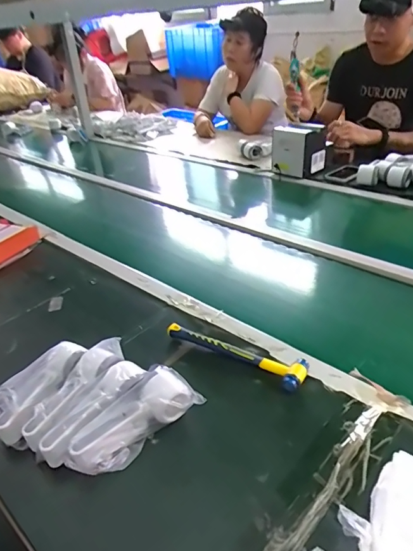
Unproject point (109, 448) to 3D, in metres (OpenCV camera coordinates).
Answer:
(-0.123, 0.220, 0.526)

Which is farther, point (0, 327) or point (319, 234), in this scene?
point (319, 234)

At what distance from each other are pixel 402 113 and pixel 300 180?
54.7cm

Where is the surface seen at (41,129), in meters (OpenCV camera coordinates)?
(-0.946, -0.837, 2.369)

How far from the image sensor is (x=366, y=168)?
1.222m

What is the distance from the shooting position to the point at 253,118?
1.878 meters

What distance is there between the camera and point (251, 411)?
58.5cm

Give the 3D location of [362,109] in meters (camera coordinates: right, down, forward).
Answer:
(0.620, -0.660, 1.640)

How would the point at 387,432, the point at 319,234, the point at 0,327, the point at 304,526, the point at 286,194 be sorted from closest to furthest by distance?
the point at 304,526
the point at 387,432
the point at 0,327
the point at 286,194
the point at 319,234

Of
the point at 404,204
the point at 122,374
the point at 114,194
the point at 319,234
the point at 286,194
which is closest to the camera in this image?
the point at 122,374

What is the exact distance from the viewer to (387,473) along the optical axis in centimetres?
43.6

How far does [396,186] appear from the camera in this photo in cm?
120.4

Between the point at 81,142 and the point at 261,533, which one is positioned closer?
the point at 261,533

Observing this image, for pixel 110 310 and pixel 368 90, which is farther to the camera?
pixel 368 90

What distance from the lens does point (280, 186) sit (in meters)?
1.374

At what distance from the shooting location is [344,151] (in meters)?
1.404

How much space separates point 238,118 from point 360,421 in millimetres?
1613

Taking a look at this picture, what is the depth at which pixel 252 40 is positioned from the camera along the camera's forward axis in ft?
5.807

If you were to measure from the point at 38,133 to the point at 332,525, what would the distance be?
2.596 m

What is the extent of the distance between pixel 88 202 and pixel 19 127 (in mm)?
1114

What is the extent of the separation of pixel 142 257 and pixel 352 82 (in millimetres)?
1098

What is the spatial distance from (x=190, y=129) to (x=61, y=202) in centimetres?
81.6

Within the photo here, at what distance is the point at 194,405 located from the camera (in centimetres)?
59.6
